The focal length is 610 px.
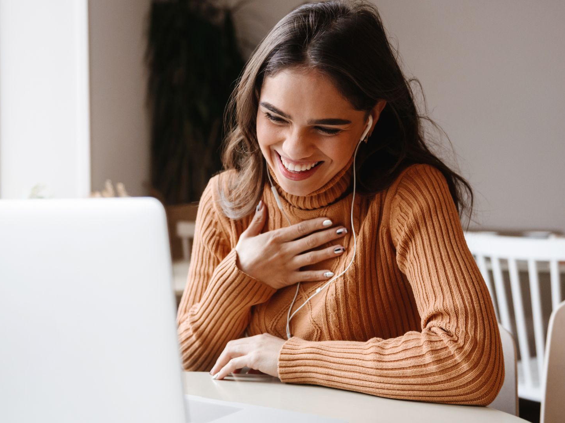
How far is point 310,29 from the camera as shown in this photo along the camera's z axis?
1.01m

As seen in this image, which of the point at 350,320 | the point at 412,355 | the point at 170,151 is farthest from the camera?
the point at 170,151

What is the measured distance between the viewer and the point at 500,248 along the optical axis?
2.07 meters

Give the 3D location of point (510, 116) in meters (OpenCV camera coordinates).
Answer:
(1.28, -0.54, 3.44)

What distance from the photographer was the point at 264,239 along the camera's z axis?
3.60 ft

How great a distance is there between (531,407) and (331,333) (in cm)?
183

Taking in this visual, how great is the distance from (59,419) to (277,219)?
2.23 feet

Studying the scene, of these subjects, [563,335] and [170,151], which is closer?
[563,335]

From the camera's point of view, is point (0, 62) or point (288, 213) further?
point (0, 62)

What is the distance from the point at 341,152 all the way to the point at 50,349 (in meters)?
0.62

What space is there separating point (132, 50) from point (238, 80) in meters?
2.04

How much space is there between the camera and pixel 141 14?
3101 millimetres

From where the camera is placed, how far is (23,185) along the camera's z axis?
2604 mm

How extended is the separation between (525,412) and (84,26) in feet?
7.92

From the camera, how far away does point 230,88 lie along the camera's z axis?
10.9ft

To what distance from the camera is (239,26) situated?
3.80 metres

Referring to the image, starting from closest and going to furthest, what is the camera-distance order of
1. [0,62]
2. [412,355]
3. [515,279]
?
[412,355]
[515,279]
[0,62]

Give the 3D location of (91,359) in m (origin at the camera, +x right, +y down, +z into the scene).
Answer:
(-0.16, 0.12, 0.50)

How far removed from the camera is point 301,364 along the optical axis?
91 cm

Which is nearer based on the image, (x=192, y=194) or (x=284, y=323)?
(x=284, y=323)

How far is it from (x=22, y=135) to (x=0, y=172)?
178 mm

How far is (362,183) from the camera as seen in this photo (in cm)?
109

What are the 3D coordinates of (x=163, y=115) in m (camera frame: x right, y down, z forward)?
(-0.63, -0.51, 3.24)
